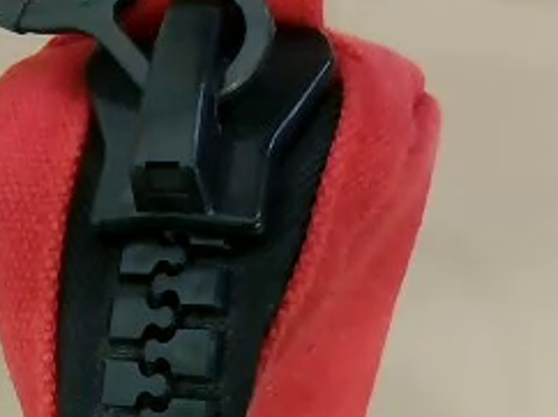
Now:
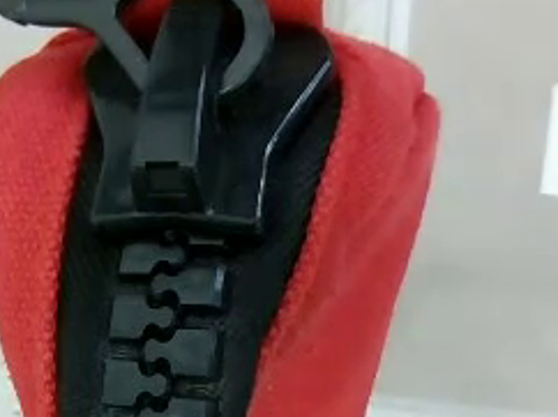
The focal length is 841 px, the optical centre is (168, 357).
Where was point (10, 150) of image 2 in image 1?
on the gripper
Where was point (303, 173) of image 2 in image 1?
on the gripper
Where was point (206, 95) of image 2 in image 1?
on the gripper
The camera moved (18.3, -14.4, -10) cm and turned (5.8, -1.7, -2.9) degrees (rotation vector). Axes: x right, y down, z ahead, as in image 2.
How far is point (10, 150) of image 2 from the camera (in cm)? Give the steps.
Same point in image 1: it moves with the camera, so can't triangulate
Depth by eye ~ 10.0 cm
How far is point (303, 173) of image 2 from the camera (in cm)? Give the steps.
Same point in image 1: it moves with the camera, so can't triangulate
Depth by eye ~ 9.4 cm
